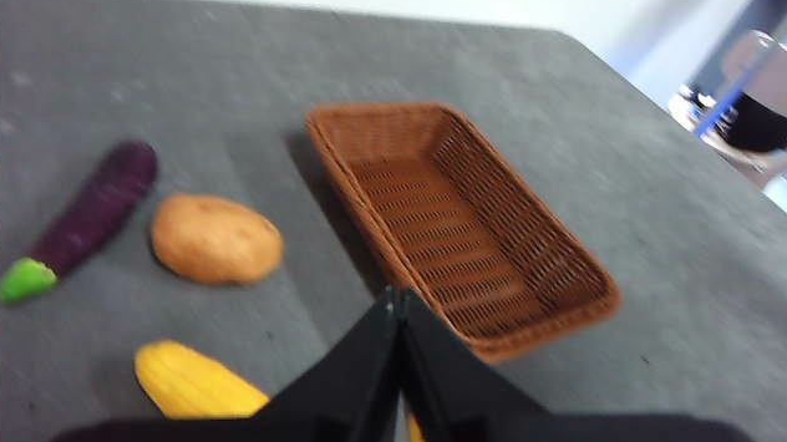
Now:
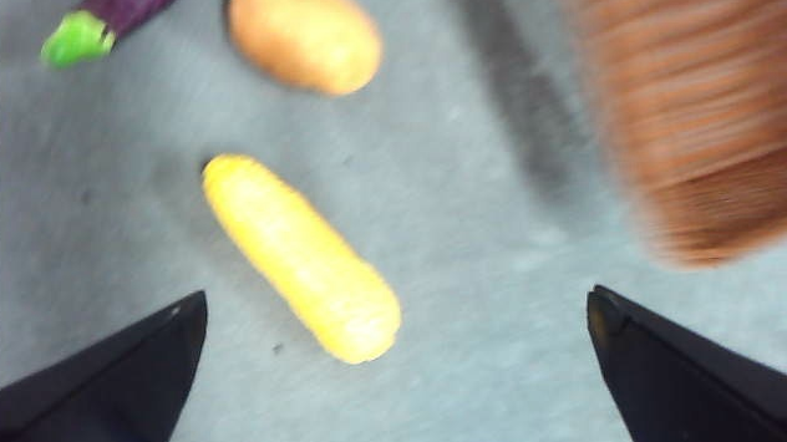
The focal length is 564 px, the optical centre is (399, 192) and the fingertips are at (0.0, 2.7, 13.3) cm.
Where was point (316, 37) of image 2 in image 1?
[222, 238]
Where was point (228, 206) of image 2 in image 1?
[156, 380]
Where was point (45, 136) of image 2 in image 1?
out of view
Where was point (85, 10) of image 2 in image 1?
[31, 257]
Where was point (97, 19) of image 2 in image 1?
[42, 260]
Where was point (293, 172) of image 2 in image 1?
[220, 352]
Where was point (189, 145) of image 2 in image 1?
[124, 347]
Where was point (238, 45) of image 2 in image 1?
[161, 260]
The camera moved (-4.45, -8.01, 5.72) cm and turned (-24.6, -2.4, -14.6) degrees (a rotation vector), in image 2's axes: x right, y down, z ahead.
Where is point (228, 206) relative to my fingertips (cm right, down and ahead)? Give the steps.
Same point in image 1: (156, 380)
Lens distortion: small
Without the rotation = (156, 380) rotated by (24.6, 2.4, 14.6) degrees = (182, 71)
Disparity in y = 71 - 206 = -135 px
Pixels from centre = 71 - 192 = -121 px
Depth = (focal length · move down - pixels from centre · move ahead) / disparity = (564 · (-8.01) - (-121) · 5.72) / (-135) = (-4517.64 - (-692.12)) / (-135) = -3825.52 / (-135) = 28.3 cm
Right of the camera = (x - centre x) · depth / focal length = (228 - 399) · 28.3 / 564 = -8.6 cm
Down from the camera = (y - centre y) · depth / focal length = (206 - 192) · 28.3 / 564 = 0.7 cm
Offset = (right, down, depth) - fingertips = (-8.6, 0.7, 28.3) - (0.0, 2.7, 13.3) = (-8.6, -2.0, 15.0) cm
Would closing now pinch that exact spot? no
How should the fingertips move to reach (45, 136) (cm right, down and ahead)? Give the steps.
Same point in image 1: out of view, so can't triangulate
Estimated depth ≈ 28.8 cm
Right of the camera ≈ -17.9 cm
Down from the camera ≈ -2.9 cm
Offset = (right, down, depth) - fingertips = (-17.9, -2.9, 28.8) - (0.0, 2.7, 13.3) = (-17.9, -5.6, 15.5) cm
Would closing now pinch that exact spot? no
